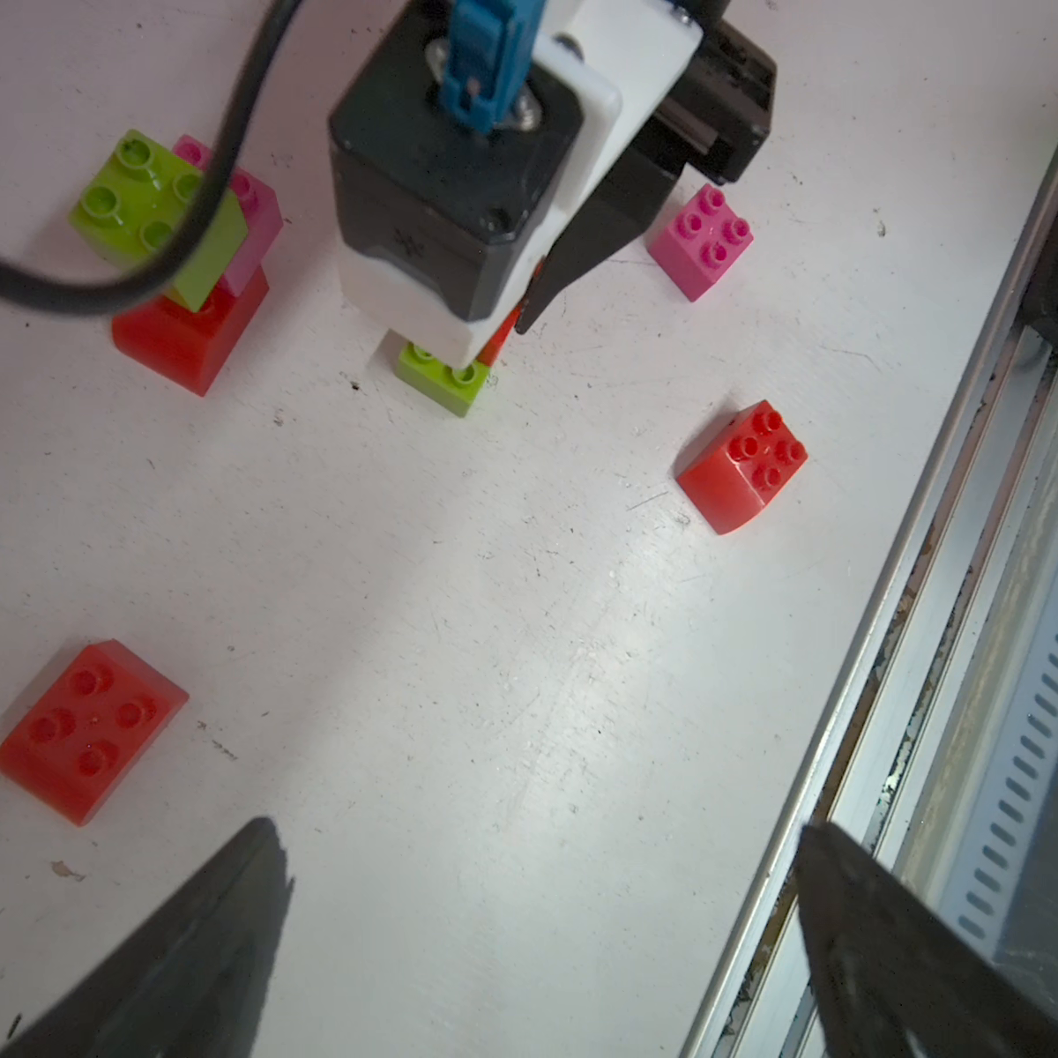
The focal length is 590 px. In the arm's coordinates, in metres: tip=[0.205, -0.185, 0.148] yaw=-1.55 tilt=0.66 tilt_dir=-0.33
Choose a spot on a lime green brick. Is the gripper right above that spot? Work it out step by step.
Lime green brick: pixel (451, 387)
Going straight down, the gripper lands at: (440, 715)
Offset right in the image: about -0.001 m
Offset up in the image: about 0.115 m
Image right, in the arm's axes = (cos(yaw), sin(yaw)) = (cos(-1.55), sin(-1.55)) = (0.021, -1.000)
Image up, in the arm's axes = (-sin(yaw), cos(yaw)) = (1.000, 0.021)
Move = offset right * image right + offset up * image up = -0.001 * (0.021, -1.000) + 0.115 * (1.000, 0.021) = (0.115, 0.003) m
New position = tip + move = (0.205, -0.185) + (0.115, 0.003) = (0.320, -0.182) m
Length of the move = sqrt(0.115^2 + 0.003^2) = 0.115 m
Lined up (within 0.02 m)? 0.115 >= 0.02, so no
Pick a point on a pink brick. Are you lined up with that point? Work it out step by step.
Pink brick: pixel (704, 240)
Going straight down, the gripper lands at: (440, 715)
Offset right in the image: about 0.107 m
Offset up in the image: about 0.186 m
Image right, in the arm's axes = (cos(yaw), sin(yaw)) = (cos(-1.55), sin(-1.55)) = (0.021, -1.000)
Image up, in the arm's axes = (-sin(yaw), cos(yaw)) = (1.000, 0.021)
Move = offset right * image right + offset up * image up = 0.107 * (0.021, -1.000) + 0.186 * (1.000, 0.021) = (0.188, -0.103) m
New position = tip + move = (0.205, -0.185) + (0.188, -0.103) = (0.393, -0.288) m
Length of the move = sqrt(0.188^2 + (-0.103)^2) = 0.214 m
Lined up (within 0.02 m)? 0.214 >= 0.02, so no
